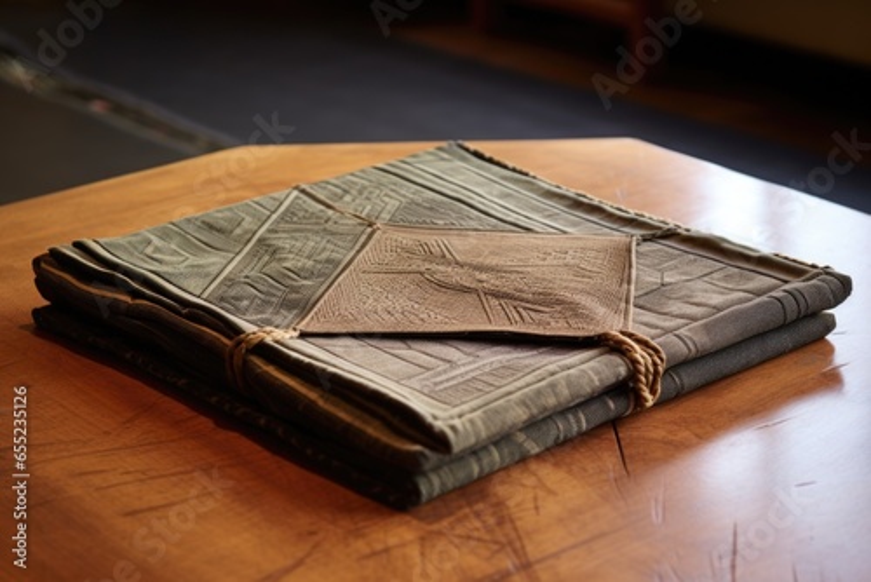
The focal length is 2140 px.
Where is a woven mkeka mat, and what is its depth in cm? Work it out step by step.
Position in the image: (432, 311)
Endpoints: (42, 311), (830, 318)
Size in pixels = √((830 - 42)² + (318 - 311)²) = 788 px
Physical size ≈ 42.9 cm
Distance = focal length × physical size / size in pixels = 2140 × 42.9 / 788 = 116.5 cm
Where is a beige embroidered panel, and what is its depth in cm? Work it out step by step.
Position in the image: (479, 286)
Endpoints: (319, 300), (633, 276)
Size in pixels = √((633 - 319)² + (300 - 276)²) = 315 px
Physical size ≈ 17.4 cm
Distance = focal length × physical size / size in pixels = 2140 × 17.4 / 315 = 118.2 cm
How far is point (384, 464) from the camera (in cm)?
103.5
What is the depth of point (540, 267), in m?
1.211
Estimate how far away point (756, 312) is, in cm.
116.2
